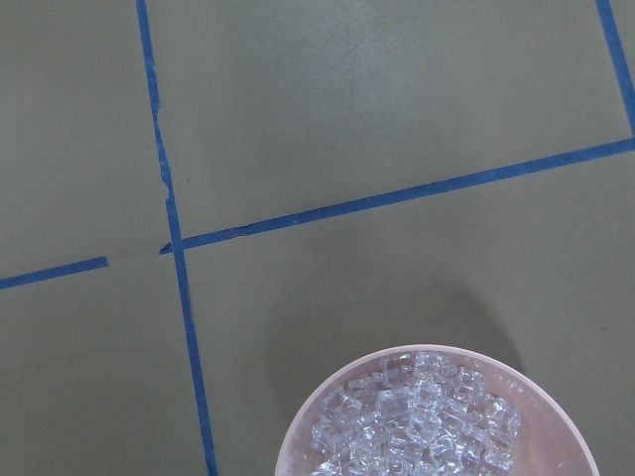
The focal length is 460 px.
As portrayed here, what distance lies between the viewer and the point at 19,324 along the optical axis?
450mm

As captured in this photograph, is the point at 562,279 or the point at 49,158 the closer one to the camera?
the point at 562,279

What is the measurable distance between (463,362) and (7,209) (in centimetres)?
45.3

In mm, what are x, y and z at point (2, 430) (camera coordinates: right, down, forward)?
(-309, 190, 445)

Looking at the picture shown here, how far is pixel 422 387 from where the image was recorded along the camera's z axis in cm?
33.1

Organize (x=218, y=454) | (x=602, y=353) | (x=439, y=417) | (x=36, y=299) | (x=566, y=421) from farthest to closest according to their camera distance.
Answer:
(x=36, y=299) > (x=218, y=454) > (x=602, y=353) > (x=439, y=417) > (x=566, y=421)

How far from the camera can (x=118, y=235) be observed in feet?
1.442

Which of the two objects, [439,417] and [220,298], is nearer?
[439,417]

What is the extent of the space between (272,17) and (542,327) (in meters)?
0.364

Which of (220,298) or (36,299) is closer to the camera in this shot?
(220,298)

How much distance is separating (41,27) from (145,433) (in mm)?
421

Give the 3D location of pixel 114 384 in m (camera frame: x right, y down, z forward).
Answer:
(-0.191, 0.139, 0.430)

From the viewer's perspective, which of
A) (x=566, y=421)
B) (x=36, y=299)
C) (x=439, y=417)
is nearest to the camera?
(x=566, y=421)

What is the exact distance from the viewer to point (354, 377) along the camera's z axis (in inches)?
12.74

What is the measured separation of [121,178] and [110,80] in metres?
0.100

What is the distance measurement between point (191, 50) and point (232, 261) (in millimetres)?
208

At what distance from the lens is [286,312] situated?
40.8 centimetres

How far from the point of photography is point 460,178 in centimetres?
39.2

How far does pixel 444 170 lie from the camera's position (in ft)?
1.295

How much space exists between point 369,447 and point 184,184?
0.279 metres

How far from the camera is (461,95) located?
1.302ft

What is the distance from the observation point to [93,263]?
0.442 metres

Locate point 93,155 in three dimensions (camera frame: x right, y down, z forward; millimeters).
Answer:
(-221, -80, 450)
